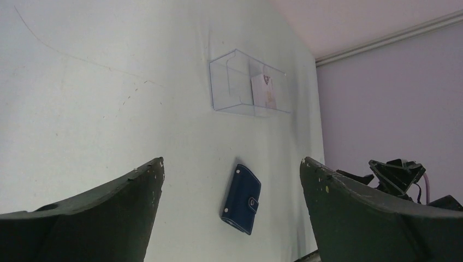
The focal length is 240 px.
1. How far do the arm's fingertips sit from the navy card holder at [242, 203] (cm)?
28.5
